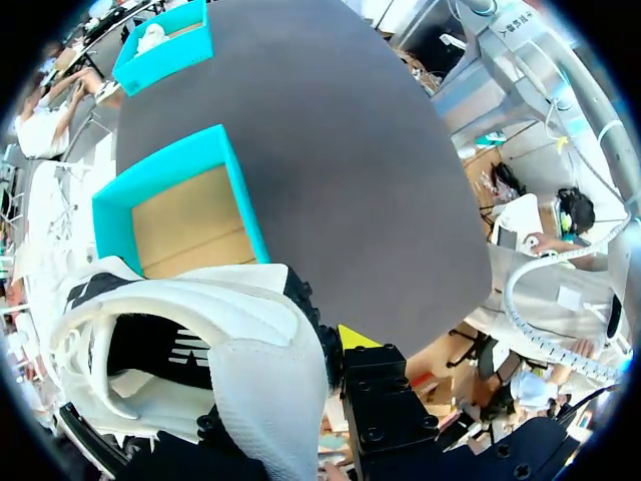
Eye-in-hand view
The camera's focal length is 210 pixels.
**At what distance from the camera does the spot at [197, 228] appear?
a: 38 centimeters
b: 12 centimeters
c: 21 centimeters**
a

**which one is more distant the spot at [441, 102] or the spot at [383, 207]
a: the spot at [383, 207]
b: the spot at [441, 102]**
b

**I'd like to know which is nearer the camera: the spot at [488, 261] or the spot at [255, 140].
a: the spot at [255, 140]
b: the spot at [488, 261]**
a

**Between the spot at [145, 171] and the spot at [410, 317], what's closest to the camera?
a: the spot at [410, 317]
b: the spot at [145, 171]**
b

